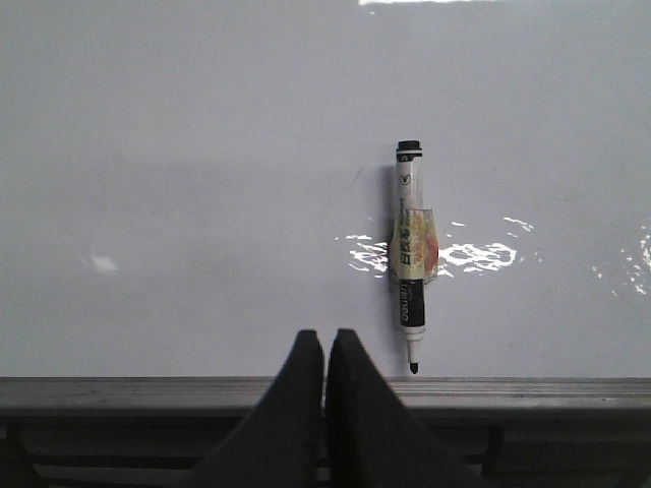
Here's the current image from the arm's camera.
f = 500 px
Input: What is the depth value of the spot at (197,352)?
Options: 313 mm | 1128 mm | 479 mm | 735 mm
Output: 313 mm
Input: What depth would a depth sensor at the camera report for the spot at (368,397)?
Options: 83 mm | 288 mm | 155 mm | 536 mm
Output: 83 mm
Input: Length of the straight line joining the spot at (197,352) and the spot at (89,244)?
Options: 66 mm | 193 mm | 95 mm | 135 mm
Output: 95 mm
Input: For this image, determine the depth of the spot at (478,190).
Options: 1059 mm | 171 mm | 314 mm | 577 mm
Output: 314 mm
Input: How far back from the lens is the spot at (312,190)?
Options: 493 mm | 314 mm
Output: 314 mm
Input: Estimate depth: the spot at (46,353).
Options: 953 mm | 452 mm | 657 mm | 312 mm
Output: 312 mm
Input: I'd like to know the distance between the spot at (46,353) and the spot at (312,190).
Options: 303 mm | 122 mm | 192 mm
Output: 192 mm
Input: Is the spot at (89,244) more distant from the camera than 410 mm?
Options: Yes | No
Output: No
